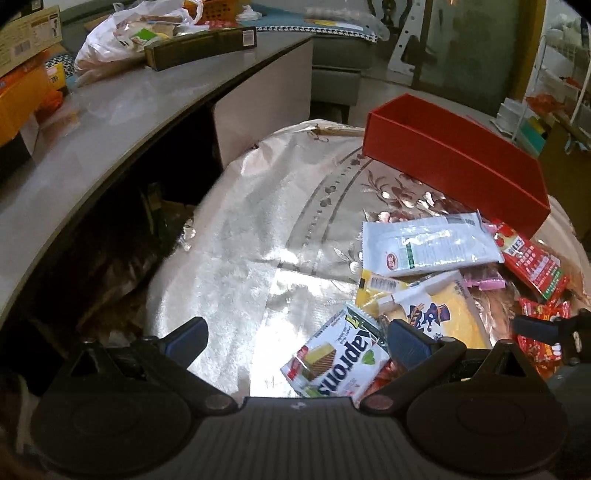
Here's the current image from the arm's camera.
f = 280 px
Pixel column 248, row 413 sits 5.5 cm from the camera.
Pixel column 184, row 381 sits 6.6 cm from the camera.
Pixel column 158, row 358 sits 7.6 cm from the camera.
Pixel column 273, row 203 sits 30.8 cm from the camera.
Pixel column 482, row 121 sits 129.9 cm from the camera.
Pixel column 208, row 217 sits 28.9 cm from the camera.
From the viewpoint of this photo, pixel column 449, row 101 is 146.4 cm away.
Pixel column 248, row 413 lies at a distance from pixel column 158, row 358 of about 4.0 cm.
